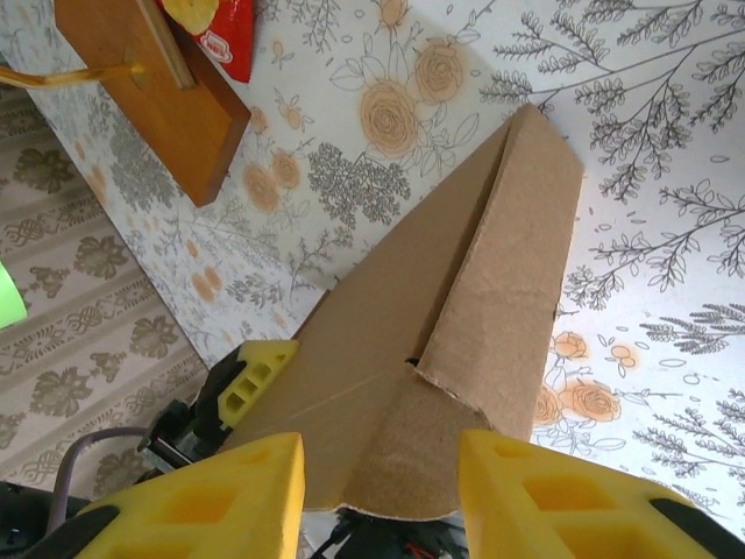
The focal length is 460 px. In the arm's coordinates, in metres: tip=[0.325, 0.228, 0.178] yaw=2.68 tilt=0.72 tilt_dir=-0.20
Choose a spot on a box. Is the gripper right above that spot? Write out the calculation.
Box: pixel (489, 303)
Where the gripper would land: (458, 369)
Error right in the picture ≈ -0.007 m, ignoring height (the point only appears right of the landing spot because of the viewpoint)
Error up in the picture ≈ -0.001 m
Picture right, in the arm's axes = (cos(yaw), sin(yaw)) = (cos(2.68), sin(2.68)) = (-0.895, 0.445)
Picture up, in the arm's axes = (-sin(yaw), cos(yaw)) = (-0.445, -0.895)
Move = error right × picture right + error up × picture up = -0.007 × (-0.895, 0.445) + (-0.001) × (-0.445, -0.895) = (0.007, -0.002) m
New position = tip + move = (0.325, 0.228) + (0.007, -0.002) = (0.332, 0.226) m
Distance to move = √(0.007² + (-0.002)²) = 0.007 m
Lined up (within 0.02 m)? 0.007 < 0.02, so yes
